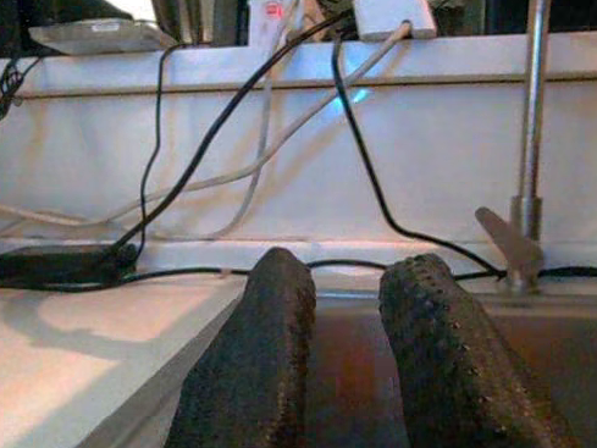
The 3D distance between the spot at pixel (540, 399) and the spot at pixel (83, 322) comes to 41.1 centimeters.
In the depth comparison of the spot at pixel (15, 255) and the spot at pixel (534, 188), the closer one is the spot at pixel (534, 188).
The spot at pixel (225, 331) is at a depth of 7.6 centimeters.
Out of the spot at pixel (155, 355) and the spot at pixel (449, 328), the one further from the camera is the spot at pixel (155, 355).
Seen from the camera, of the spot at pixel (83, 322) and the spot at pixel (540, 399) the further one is the spot at pixel (83, 322).
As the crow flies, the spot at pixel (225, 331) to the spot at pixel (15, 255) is 53.5 centimeters.
